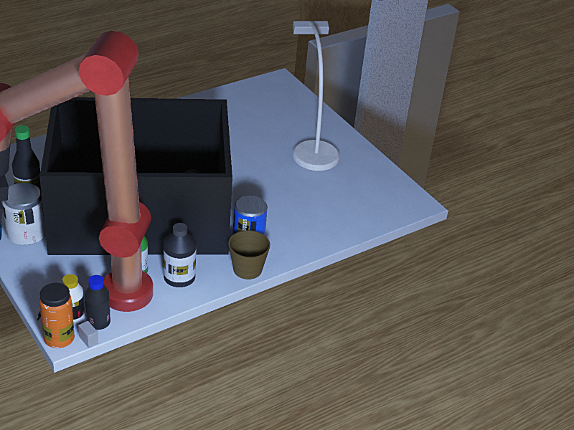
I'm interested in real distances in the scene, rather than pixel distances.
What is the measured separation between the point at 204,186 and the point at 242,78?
233.6cm

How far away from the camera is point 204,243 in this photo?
7.494ft

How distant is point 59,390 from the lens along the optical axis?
3045 millimetres

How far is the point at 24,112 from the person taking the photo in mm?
1900

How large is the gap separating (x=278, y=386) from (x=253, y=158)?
846 millimetres

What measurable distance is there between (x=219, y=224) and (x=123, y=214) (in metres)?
0.30

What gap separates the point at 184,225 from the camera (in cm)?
216.2

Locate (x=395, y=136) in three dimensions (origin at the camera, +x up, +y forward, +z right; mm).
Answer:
(266, 3468, 368)

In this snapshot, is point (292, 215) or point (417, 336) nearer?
point (292, 215)

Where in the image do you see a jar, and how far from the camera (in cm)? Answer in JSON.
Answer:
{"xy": [24, 214], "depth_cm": 222.5}

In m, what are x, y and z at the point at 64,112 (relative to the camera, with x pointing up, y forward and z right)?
(0.238, 2.371, -0.515)

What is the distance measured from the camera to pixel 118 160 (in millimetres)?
1927

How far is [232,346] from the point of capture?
3.23m

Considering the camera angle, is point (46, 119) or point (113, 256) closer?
point (113, 256)

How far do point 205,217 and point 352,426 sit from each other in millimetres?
1066

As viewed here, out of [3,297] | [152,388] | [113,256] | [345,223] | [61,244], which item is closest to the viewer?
[113,256]

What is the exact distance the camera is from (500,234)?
3761 mm

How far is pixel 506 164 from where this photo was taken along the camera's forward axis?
4107 mm
